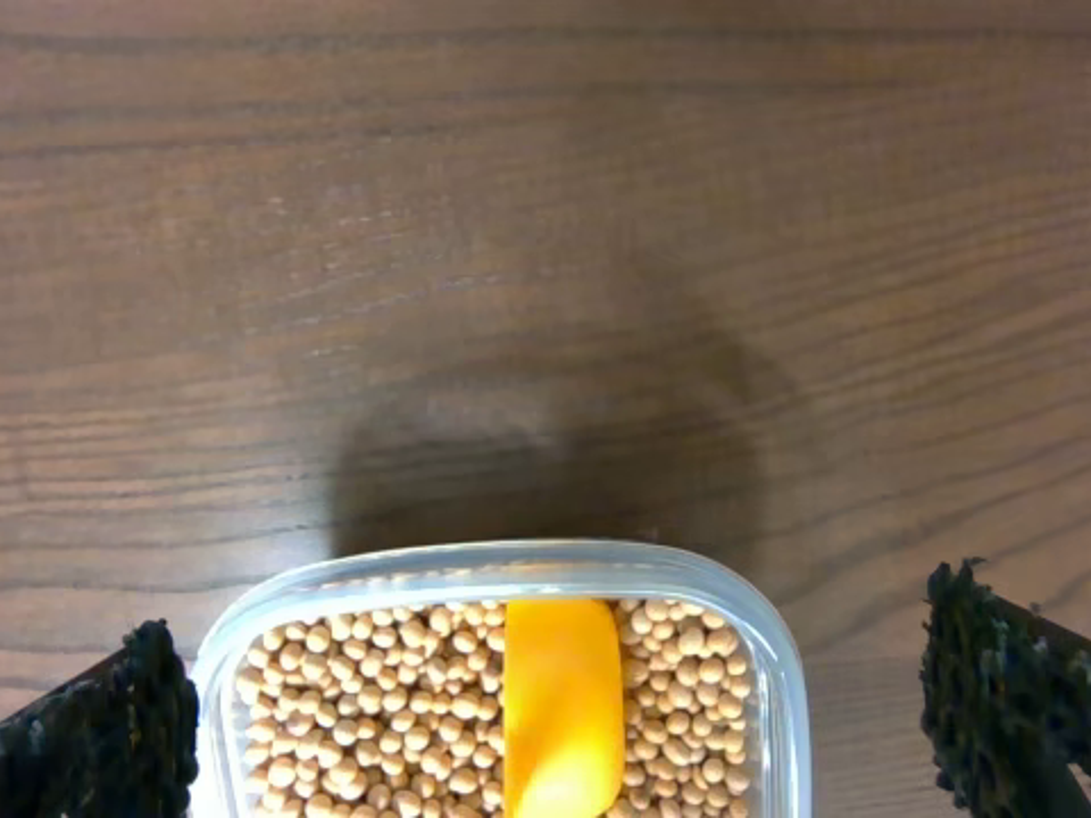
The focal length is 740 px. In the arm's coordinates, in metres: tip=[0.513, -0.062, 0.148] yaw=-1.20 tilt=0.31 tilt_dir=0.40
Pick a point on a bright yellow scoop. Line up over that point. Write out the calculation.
Bright yellow scoop: at (564, 662)
Where the gripper would land: (537, 456)
Error right in the image ≈ 0.008 m
Error up in the image ≈ -0.041 m
Image right, in the arm's axes = (cos(yaw), sin(yaw)) = (cos(-1.20), sin(-1.20)) = (0.362, -0.932)
Image up, in the arm's axes = (-sin(yaw), cos(yaw)) = (0.932, 0.362)
Move = error right × image right + error up × image up = 0.008 × (0.362, -0.932) + (-0.041) × (0.932, 0.362) = (-0.035, -0.022) m
New position = tip + move = (0.513, -0.062) + (-0.035, -0.022) = (0.478, -0.084) m
Distance to move = √((-0.035)² + (-0.022)²) = 0.041 m
Lined up already (within 0.02 m)? 0.041 ≥ 0.02, so no
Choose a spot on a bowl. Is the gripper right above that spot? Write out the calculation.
Bowl: at (598, 569)
Where the gripper would land: (537, 456)
Error right in the image ≈ 0.016 m
Error up in the image ≈ -0.016 m
Image right, in the arm's axes = (cos(yaw), sin(yaw)) = (cos(-1.20), sin(-1.20)) = (0.362, -0.932)
Image up, in the arm's axes = (-sin(yaw), cos(yaw)) = (0.932, 0.362)
Move = error right × image right + error up × image up = 0.016 × (0.362, -0.932) + (-0.016) × (0.932, 0.362) = (-0.009, -0.021) m
New position = tip + move = (0.513, -0.062) + (-0.009, -0.021) = (0.504, -0.083) m
Distance to move = √((-0.009)² + (-0.021)²) = 0.023 m
Lined up (within 0.02 m)? 0.023 ≥ 0.02, so no
